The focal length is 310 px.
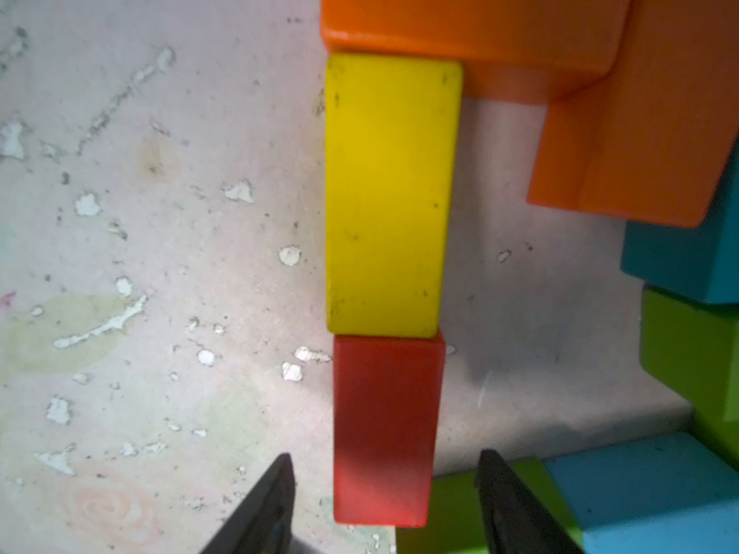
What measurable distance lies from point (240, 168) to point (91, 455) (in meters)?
0.12

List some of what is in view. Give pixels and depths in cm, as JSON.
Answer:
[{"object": "teal triangle", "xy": [724, 239], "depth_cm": 7.0}, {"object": "red brick", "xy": [385, 432], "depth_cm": 8.6}, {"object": "light-blue brick", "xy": [652, 490], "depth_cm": 10.3}, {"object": "yellow brick", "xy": [389, 191], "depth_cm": 7.2}]

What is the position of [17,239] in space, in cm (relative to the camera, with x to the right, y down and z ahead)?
(-11.3, -1.1, 10.3)

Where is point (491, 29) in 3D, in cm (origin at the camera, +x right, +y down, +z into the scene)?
(2.4, -4.5, 6.2)

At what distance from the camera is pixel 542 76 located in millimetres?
68

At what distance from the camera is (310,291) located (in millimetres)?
106

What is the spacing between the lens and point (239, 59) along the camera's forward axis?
8.9cm

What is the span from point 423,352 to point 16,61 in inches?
5.28

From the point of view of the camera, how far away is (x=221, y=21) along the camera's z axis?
86mm

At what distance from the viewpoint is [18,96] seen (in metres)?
0.09

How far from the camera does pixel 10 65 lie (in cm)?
9.0

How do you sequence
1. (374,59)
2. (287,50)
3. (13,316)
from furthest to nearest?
(13,316), (287,50), (374,59)

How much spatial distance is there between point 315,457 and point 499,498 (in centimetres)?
7.5

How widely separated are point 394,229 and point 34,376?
5.59 inches

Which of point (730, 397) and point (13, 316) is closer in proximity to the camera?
point (730, 397)

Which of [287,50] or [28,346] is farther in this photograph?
[28,346]

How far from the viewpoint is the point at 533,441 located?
0.12m

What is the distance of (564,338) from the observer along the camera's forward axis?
10.9 cm
